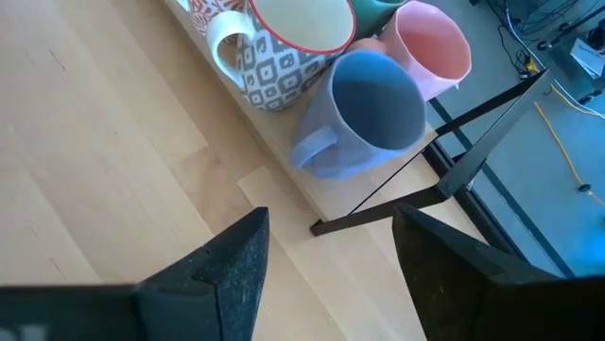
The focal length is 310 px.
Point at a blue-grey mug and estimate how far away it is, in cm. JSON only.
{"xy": [362, 124], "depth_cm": 29.0}
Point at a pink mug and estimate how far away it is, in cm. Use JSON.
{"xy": [423, 38], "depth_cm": 31.2}
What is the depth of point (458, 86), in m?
1.747
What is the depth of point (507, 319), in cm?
5.6
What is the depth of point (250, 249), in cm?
7.8
